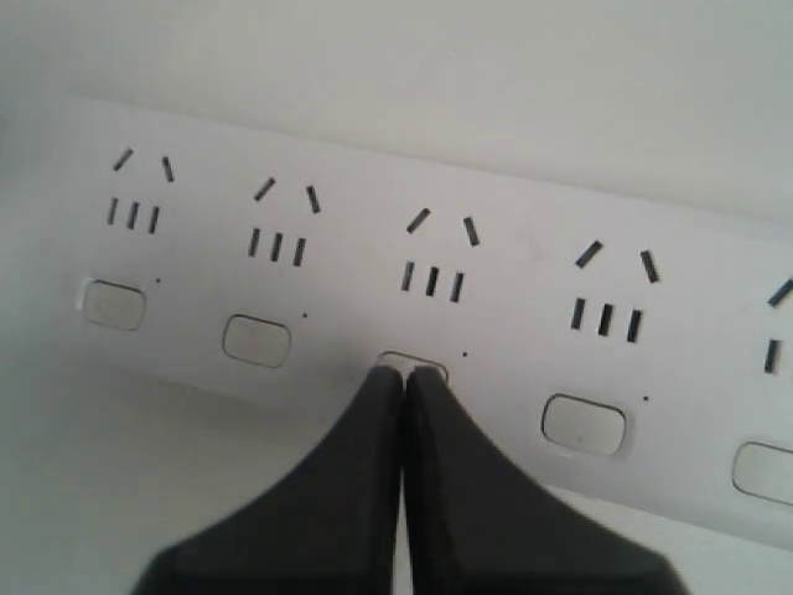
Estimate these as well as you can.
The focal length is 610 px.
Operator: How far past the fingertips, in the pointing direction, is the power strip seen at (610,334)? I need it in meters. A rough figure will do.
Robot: 0.03
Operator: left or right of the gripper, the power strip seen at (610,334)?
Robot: right
